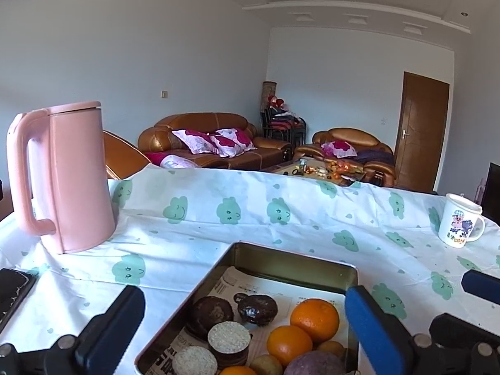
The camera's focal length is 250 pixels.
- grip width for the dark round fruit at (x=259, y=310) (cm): 3.9
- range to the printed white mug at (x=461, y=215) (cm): 38.0
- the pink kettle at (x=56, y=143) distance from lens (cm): 25.7
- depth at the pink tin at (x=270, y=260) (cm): 29.9
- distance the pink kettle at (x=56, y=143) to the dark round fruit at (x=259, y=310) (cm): 32.2
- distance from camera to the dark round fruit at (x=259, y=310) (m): 0.229
